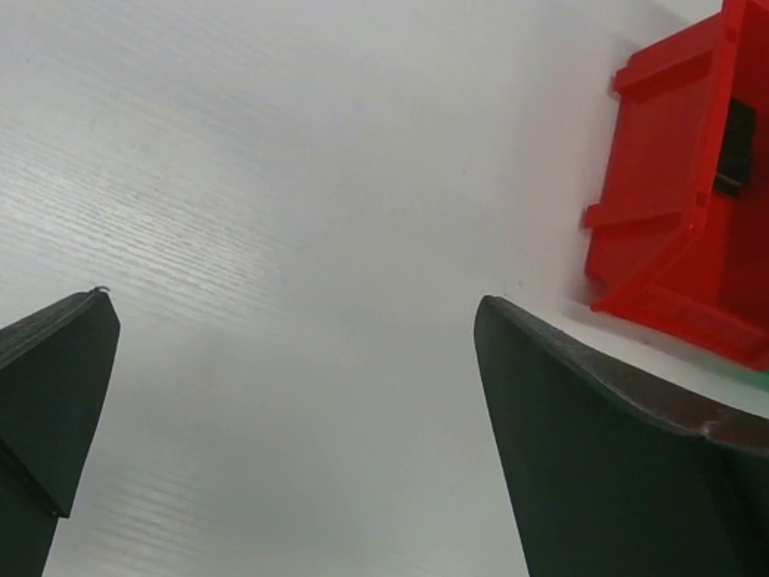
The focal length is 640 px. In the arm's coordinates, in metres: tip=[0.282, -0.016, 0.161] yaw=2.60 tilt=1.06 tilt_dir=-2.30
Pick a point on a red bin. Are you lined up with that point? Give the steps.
Red bin: at (728, 222)
Where the gripper would land if lowered straight down: (204, 318)
Gap right in the image ≈ 0.331 m
Gap up in the image ≈ 0.063 m
Image right, in the arm's axes = (cos(yaw), sin(yaw)) = (cos(2.60), sin(2.60)) = (-0.857, 0.516)
Image up, in the arm's axes = (-sin(yaw), cos(yaw)) = (-0.516, -0.857)
Move = gap right × image right + gap up × image up = 0.331 × (-0.857, 0.516) + 0.063 × (-0.516, -0.857) = (-0.316, 0.117) m
Goal = tip + move = (0.282, -0.016) + (-0.316, 0.117) = (-0.034, 0.101) m
Length of the move = √((-0.316)² + 0.117²) = 0.337 m
Lined up (within 0.02 m)? 0.337 ≥ 0.02, so no
